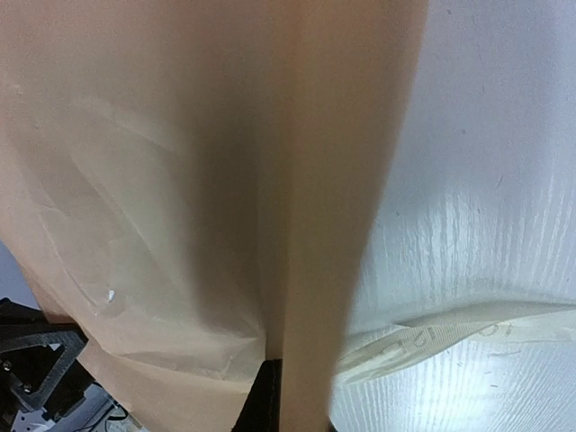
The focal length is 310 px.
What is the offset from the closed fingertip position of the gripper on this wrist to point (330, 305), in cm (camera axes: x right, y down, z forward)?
(1.9, -1.2, 3.7)

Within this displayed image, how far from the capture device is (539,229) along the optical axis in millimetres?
86

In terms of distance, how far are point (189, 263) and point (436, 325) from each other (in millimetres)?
118

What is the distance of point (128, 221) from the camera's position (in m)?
0.138

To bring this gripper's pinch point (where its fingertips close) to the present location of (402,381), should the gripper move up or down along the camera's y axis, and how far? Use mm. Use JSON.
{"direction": "down", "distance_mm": 45}

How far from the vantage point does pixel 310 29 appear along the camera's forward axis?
3.36 inches

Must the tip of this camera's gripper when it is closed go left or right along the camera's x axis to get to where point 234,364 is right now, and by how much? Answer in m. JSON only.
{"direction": "left", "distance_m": 0.027}

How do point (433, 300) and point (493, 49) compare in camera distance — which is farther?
point (433, 300)

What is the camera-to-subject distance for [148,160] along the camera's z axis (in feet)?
0.404

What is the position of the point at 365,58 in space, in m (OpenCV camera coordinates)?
(0.026, -0.049, 0.085)

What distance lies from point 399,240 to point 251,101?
76 millimetres

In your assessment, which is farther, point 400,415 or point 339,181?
point 400,415

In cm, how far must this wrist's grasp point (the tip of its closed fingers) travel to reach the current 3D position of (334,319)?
4.7

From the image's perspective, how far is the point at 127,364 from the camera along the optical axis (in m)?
0.177

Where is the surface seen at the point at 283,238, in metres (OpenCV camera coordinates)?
(0.001, 0.008, 0.117)

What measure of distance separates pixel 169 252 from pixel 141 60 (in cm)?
8.6

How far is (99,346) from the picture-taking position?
6.91 inches

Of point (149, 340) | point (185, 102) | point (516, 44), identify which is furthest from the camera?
point (149, 340)

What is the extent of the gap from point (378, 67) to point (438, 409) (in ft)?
0.652

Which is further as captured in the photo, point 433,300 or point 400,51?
point 433,300

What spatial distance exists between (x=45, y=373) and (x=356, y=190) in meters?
0.214

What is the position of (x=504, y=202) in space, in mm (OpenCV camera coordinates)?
(78, -5, 89)

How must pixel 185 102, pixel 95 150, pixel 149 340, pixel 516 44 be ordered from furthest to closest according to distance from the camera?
pixel 149 340, pixel 95 150, pixel 185 102, pixel 516 44

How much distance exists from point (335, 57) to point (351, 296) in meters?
0.096

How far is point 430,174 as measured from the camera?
0.321 ft

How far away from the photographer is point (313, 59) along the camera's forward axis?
89 millimetres

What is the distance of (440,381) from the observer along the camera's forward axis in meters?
0.143
